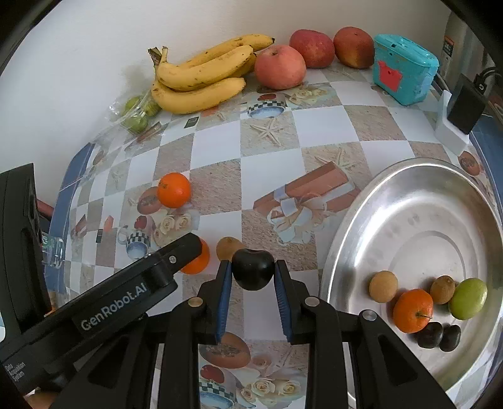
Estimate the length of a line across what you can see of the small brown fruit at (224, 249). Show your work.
Physical size ≈ 2.3 cm
Edge pixels: (217, 256), (237, 239)
Apparent size = sqrt((237 - 217)^2 + (256 - 239)^2) = 26 px
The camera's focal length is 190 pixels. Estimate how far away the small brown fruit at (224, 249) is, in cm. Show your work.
Depth = focal length * physical size / apparent size = 190 * 2.3 / 26 = 16.8 cm
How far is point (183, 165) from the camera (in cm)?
23.4
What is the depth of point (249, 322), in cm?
15.4
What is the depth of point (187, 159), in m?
0.235
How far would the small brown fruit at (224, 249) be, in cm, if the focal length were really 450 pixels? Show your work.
Depth = focal length * physical size / apparent size = 450 * 2.3 / 26 = 39.8 cm
